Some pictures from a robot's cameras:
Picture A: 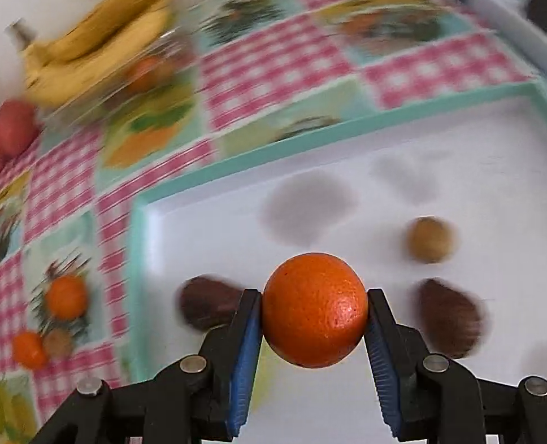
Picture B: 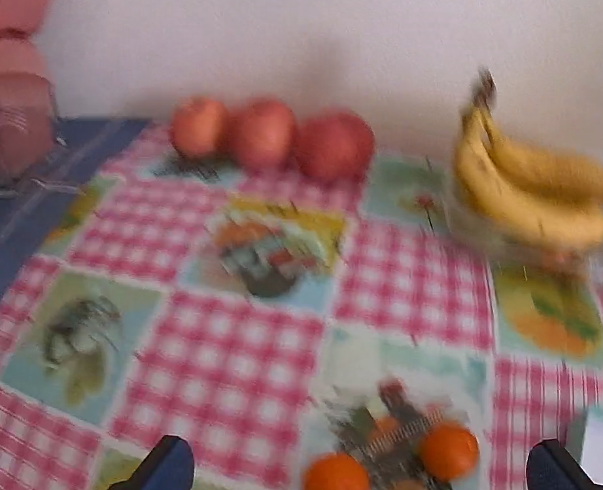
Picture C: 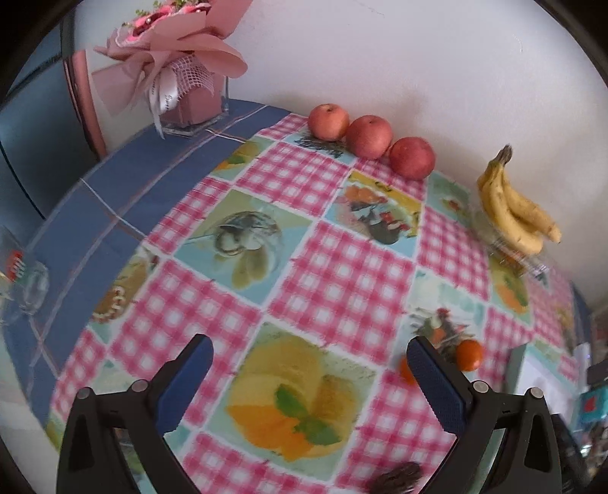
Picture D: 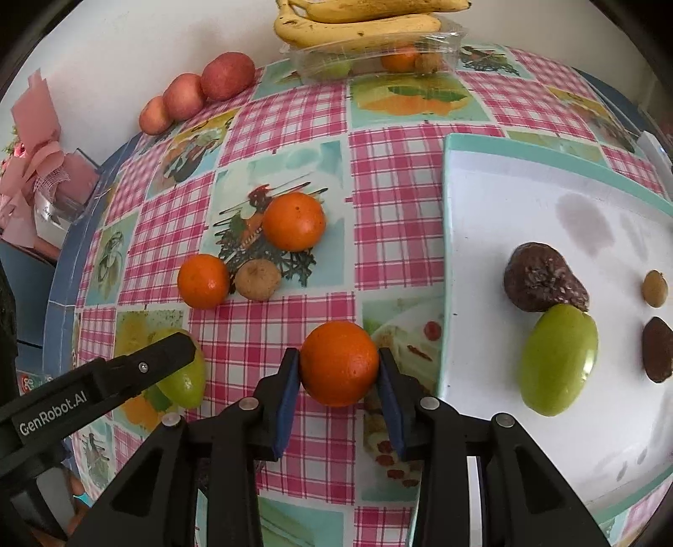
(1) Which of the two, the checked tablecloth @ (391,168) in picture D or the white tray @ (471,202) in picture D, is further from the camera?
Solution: The checked tablecloth.
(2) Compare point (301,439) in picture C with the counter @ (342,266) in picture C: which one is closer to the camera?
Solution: Point (301,439) in picture C.
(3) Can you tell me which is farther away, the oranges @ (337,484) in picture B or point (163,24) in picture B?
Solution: Point (163,24) in picture B.
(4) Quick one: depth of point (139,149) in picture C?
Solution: 30.6 cm.
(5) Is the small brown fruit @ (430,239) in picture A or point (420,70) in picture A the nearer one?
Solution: The small brown fruit @ (430,239) in picture A.
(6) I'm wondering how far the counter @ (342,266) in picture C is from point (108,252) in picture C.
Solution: 28.0 cm.
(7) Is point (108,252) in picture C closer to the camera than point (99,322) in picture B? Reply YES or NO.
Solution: YES.
